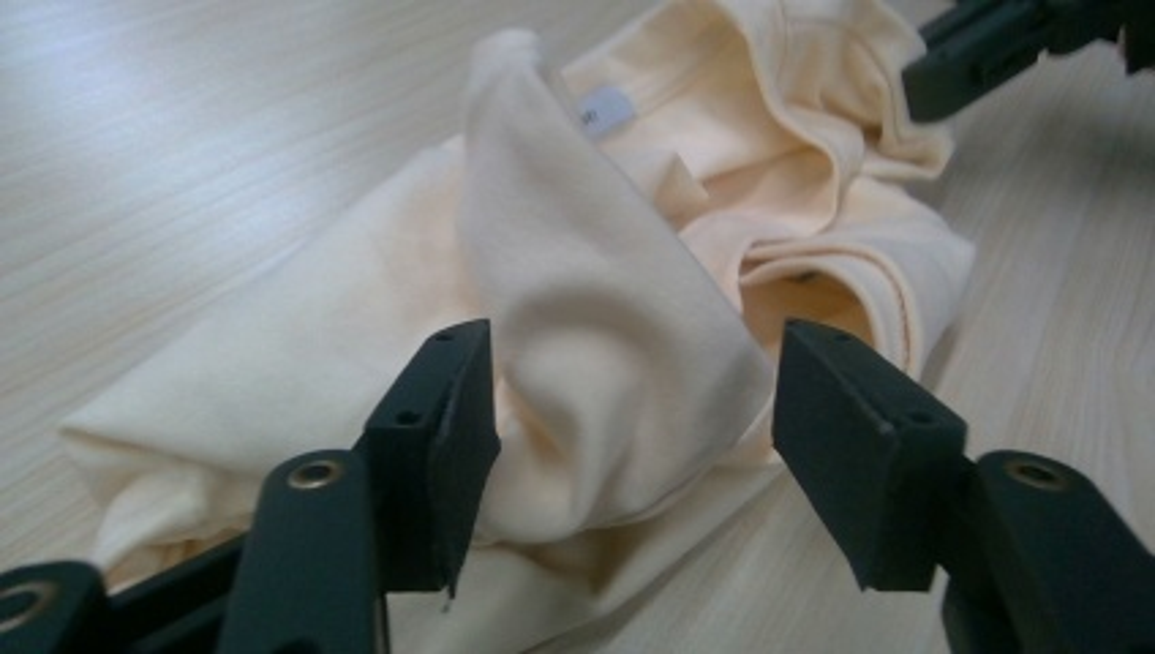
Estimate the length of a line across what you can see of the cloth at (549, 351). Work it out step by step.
Actual span ≈ 12.6 cm
Opposite edges: (403, 168), (700, 541)
Apparent span = sqrt((700 - 403)^2 + (541 - 168)^2) = 477 px
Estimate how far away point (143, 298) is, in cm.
17.8
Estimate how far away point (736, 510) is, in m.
0.144
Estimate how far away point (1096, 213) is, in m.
0.232
